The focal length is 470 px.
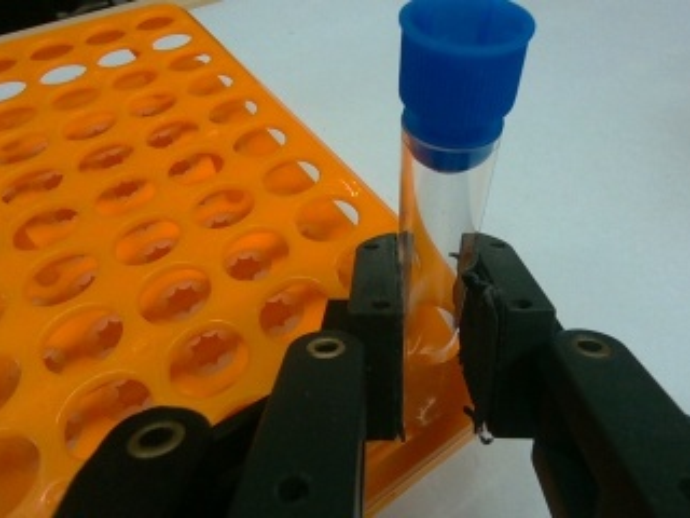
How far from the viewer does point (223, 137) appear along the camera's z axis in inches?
6.46

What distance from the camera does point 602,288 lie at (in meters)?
0.167

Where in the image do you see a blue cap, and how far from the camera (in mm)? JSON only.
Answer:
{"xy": [466, 74], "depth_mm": 45}

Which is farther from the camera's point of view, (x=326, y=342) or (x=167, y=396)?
(x=167, y=396)

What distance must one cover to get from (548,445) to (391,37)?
0.944ft

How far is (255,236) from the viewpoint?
0.441ft

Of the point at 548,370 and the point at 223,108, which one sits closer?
the point at 548,370

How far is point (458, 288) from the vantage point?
0.261ft

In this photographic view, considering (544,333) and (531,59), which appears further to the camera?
(531,59)

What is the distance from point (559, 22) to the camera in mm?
301

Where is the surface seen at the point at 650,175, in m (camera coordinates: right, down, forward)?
(0.140, -0.038, 0.203)

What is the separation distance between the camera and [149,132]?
0.556 feet

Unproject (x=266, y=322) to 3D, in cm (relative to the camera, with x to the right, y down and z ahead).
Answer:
(-1.9, 1.6, 11.7)

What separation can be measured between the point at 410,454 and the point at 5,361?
0.316ft

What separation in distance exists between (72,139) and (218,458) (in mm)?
153

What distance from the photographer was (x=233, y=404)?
0.088 m

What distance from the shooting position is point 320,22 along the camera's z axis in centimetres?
32.2

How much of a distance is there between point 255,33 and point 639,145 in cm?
24.5
